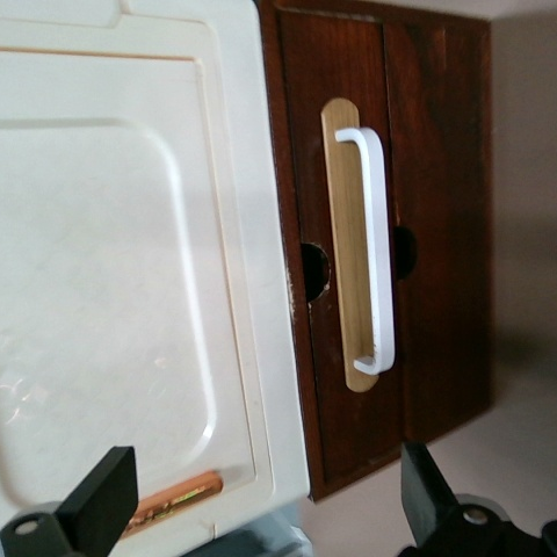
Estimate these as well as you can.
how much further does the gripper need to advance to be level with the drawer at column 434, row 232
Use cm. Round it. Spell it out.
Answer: twenty-one centimetres
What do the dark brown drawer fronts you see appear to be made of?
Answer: Dark stained wood
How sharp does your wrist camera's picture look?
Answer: Slightly soft and grainy
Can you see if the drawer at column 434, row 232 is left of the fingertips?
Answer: no
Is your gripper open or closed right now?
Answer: Open
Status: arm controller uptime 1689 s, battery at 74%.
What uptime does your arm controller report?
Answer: The arm controller reports an uptime of 1689 s.
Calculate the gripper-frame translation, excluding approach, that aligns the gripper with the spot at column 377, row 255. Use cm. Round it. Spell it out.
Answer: right: six centimetres and up: five centimetres
